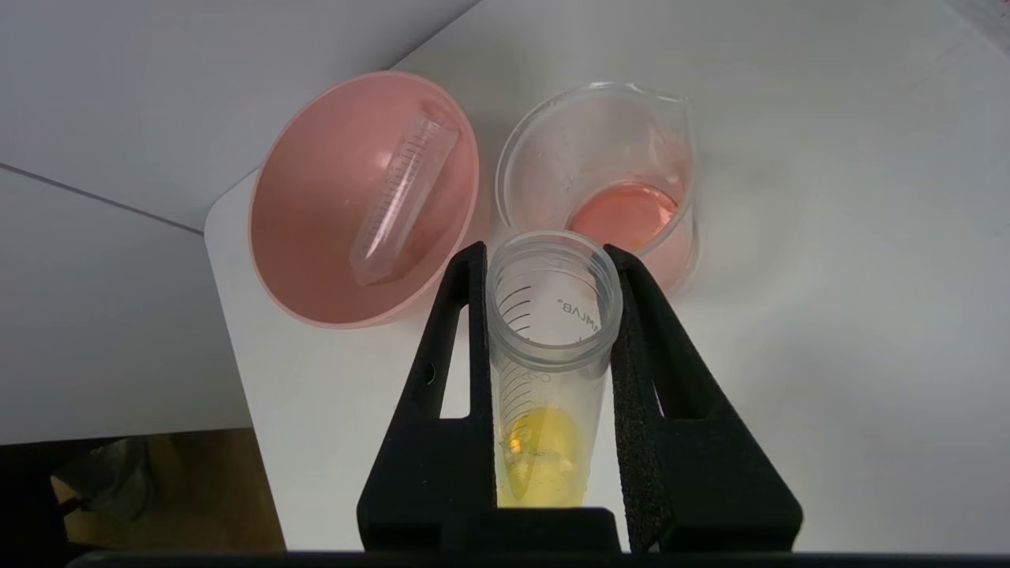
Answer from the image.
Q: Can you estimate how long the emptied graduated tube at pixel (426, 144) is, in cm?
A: roughly 11.3 cm
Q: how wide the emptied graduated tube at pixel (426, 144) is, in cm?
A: roughly 2.7 cm
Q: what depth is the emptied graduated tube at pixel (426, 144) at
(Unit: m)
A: roughly 0.311 m
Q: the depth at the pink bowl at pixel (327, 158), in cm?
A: roughly 33.2 cm
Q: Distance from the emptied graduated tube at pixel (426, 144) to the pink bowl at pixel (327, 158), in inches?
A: roughly 2.8 in
